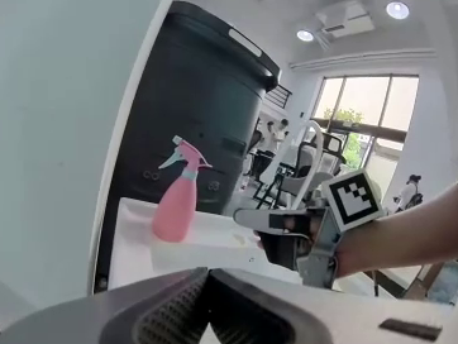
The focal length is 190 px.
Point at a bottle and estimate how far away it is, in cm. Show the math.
Pixel: (175, 197)
Endpoints: (161, 240), (192, 146)
Apparent span = sqrt((192 - 161)^2 + (240 - 146)^2) = 99 px
True span: about 20.4 cm
Distance = focal length * true span / apparent span = 190 * 20.4 / 99 = 39.2 cm
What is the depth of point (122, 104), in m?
0.204
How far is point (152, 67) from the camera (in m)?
0.455
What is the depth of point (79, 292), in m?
0.254
